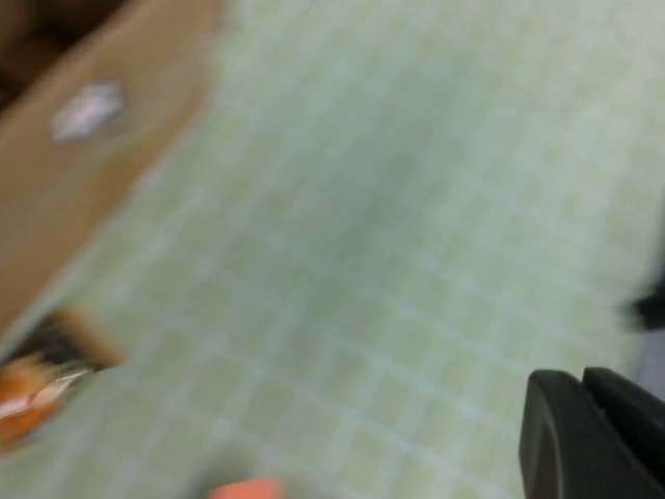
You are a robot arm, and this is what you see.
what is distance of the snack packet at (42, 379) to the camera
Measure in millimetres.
410 mm
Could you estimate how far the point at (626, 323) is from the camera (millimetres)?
541 mm
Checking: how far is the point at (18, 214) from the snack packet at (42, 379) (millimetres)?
114 mm
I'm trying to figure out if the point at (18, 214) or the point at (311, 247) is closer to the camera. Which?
the point at (18, 214)
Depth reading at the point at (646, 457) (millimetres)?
88 mm
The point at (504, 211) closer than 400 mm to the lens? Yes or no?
no
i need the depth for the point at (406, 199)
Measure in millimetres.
555 mm
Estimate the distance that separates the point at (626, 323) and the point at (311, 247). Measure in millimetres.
277 mm
